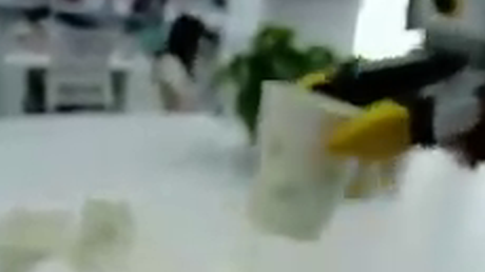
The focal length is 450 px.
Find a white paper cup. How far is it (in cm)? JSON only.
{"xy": [304, 180], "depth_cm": 25.2}
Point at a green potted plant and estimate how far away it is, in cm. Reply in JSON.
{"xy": [270, 55], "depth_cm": 82.1}
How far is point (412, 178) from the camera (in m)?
1.125
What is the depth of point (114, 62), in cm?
310.9
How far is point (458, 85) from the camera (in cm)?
23.9
